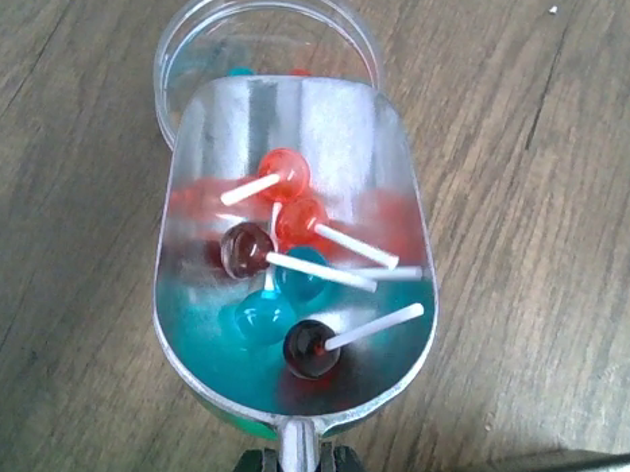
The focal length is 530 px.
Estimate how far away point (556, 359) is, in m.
0.233
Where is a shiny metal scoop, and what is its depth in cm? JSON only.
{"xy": [340, 123], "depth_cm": 14.1}
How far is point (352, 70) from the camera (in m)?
0.255
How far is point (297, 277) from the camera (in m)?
0.122
